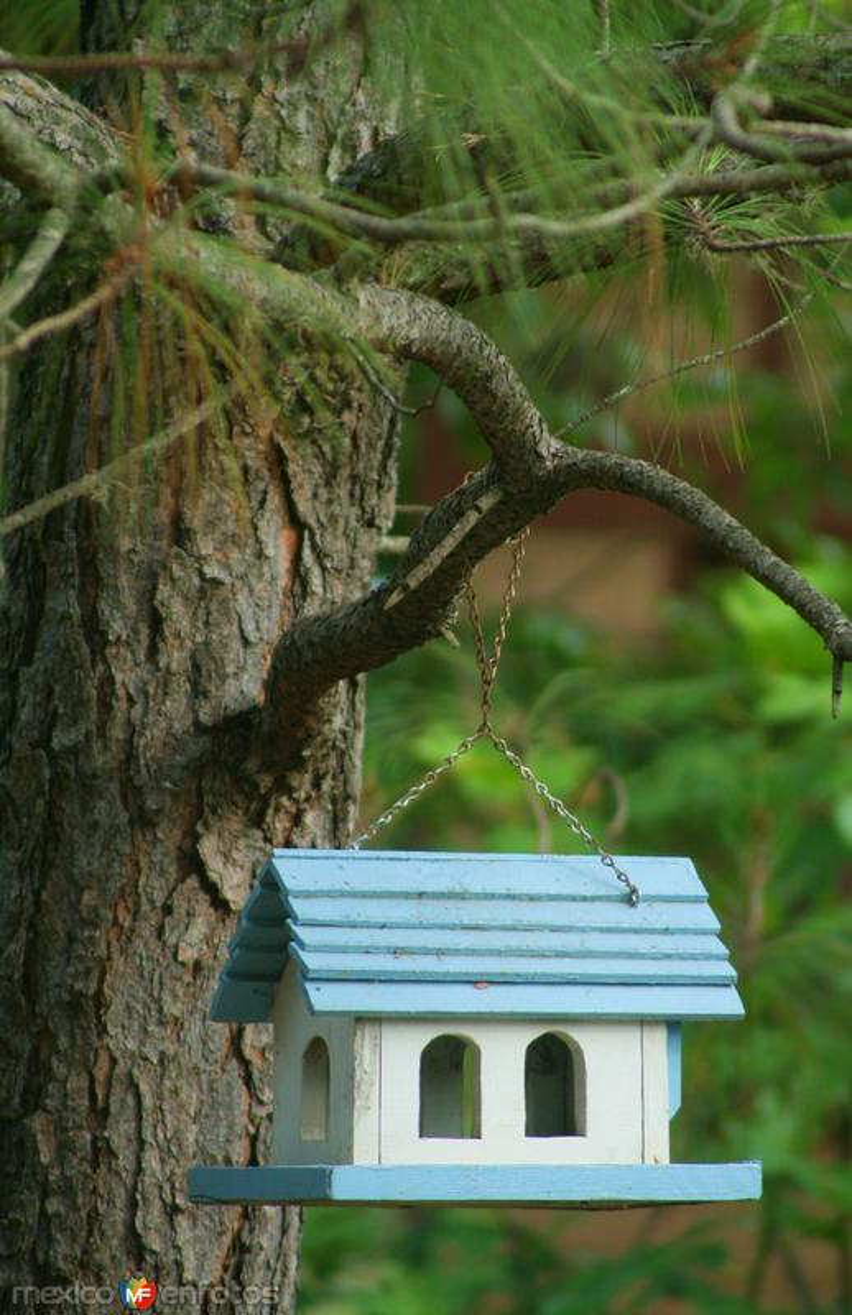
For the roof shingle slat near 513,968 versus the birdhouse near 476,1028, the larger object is the birdhouse.
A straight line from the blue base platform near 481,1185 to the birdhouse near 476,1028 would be 0.1 meters long.
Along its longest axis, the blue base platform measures 0.3 meters.
